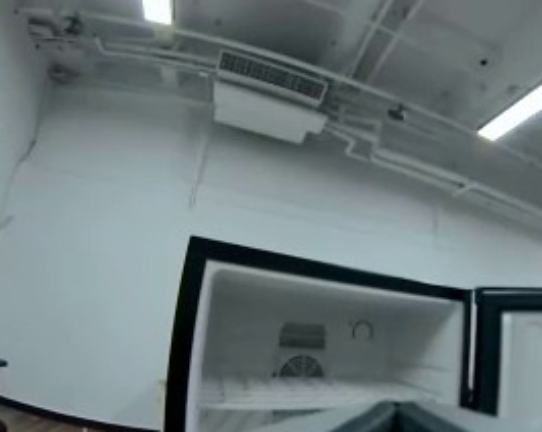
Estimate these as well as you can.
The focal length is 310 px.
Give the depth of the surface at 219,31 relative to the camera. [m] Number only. 2.612
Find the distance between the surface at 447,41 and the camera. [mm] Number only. 2128
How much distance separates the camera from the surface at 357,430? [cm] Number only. 7.8
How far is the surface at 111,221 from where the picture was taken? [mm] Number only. 2724
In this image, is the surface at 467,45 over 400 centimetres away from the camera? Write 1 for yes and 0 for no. 0
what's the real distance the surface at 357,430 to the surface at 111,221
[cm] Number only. 299.9
